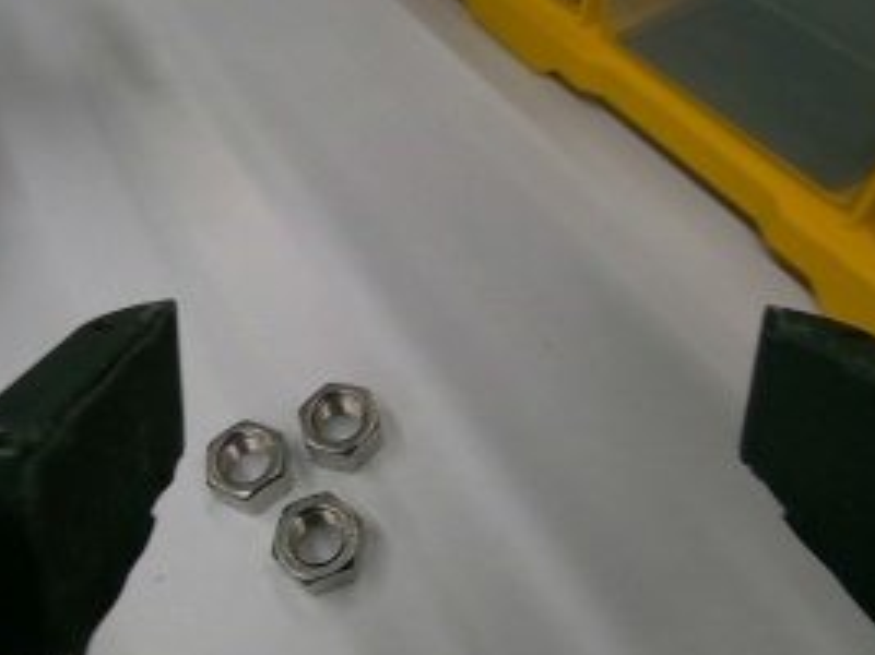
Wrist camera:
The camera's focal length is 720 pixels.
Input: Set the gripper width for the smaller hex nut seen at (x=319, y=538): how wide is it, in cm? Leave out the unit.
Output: 2.5
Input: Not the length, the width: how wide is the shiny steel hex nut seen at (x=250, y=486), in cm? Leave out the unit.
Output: 2.1
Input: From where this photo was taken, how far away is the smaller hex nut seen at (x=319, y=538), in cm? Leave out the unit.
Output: 18.7
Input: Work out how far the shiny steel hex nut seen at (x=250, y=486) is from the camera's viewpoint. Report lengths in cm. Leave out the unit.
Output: 18.7
